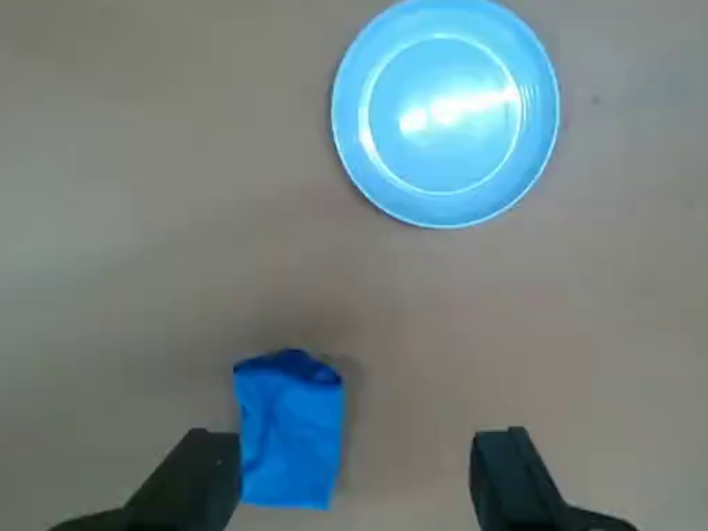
> Work out how far the cloth @ (289, 429) is from the camera's viewpoint.
(A) 10.2 inches
(B) 20.0 inches
B
> Work out how far the spot at (221, 102) is from the camera's viewpoint.
(A) 19.4 inches
(B) 10.0 inches
A
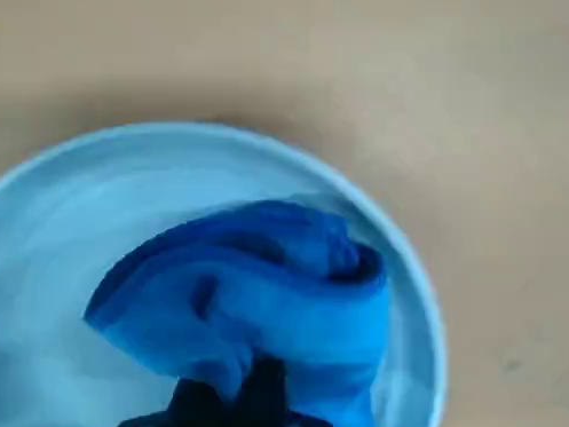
> Work out how far the cloth @ (260, 307) is from the camera's viewpoint.
(A) 25.2 inches
(B) 11.8 inches
(C) 5.5 inches
(D) 2.6 inches
C
> Work out how far the spot at (535, 358) is from the camera's viewpoint.
(A) 4.0 inches
(B) 7.7 inches
B
